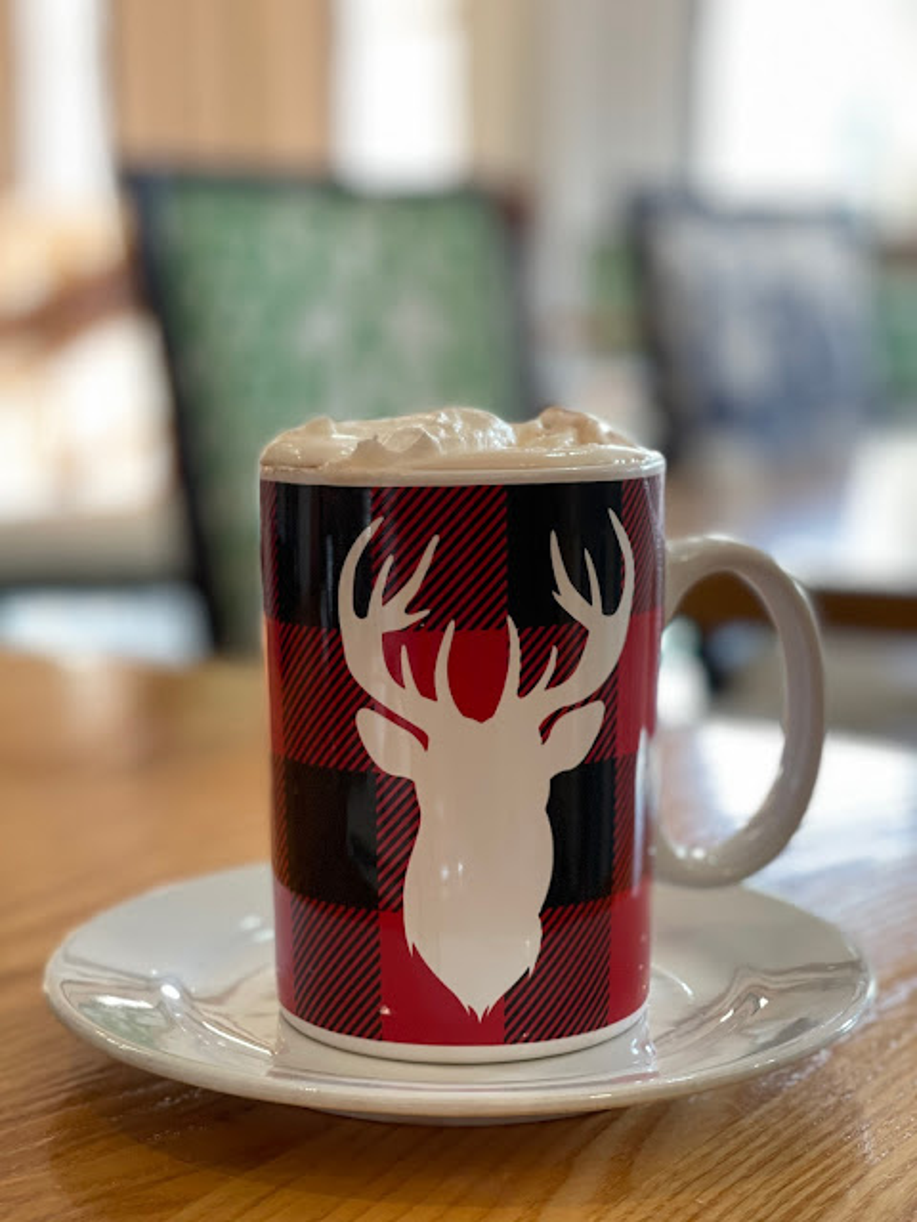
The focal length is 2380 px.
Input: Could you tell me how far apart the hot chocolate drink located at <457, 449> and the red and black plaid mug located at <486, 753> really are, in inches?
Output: About 2.4 inches.
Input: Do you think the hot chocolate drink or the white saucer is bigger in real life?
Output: The white saucer.
